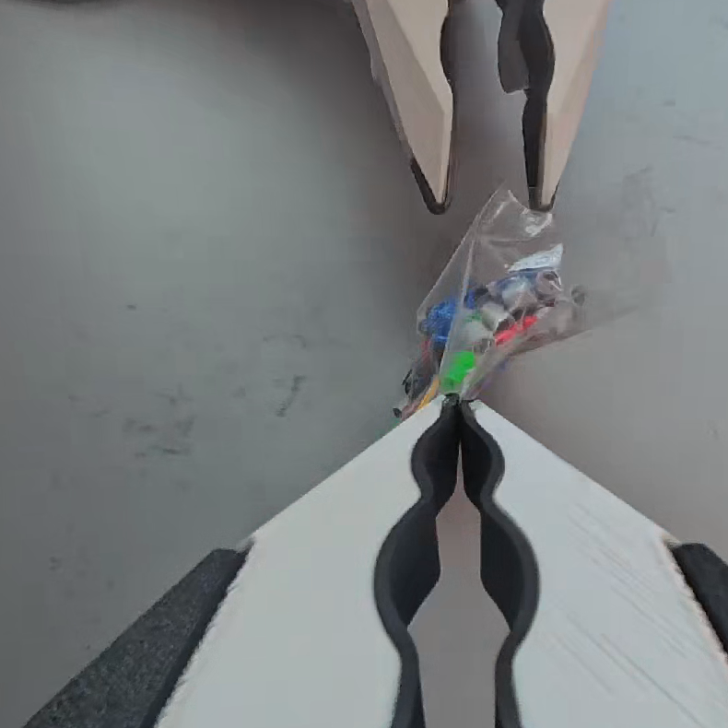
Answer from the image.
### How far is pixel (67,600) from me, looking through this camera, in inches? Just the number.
8.8

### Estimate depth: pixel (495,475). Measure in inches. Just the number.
4.4

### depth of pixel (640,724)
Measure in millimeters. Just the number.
65

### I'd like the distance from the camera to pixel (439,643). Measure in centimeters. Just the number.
21.0

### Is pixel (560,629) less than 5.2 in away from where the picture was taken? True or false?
True.

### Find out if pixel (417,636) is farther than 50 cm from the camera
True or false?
False.

